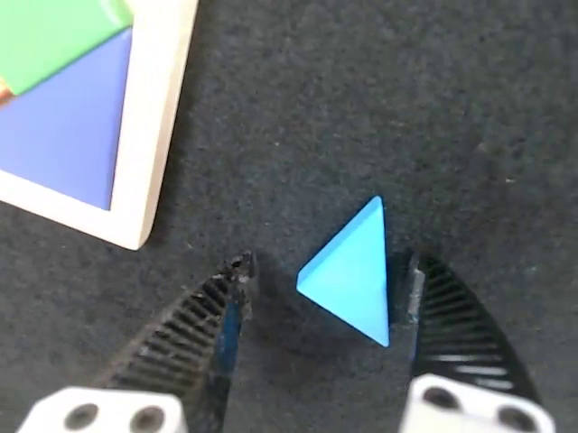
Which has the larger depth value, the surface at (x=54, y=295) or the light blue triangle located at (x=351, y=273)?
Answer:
the surface at (x=54, y=295)
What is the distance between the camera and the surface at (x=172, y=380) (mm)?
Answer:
about 83 millimetres
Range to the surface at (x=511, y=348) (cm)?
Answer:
about 8.5 centimetres
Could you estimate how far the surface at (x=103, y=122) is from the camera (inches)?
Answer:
about 3.9 inches
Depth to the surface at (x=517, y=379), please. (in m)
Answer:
about 0.079 metres
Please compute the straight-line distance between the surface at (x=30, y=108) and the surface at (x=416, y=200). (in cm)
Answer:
about 9.7 centimetres
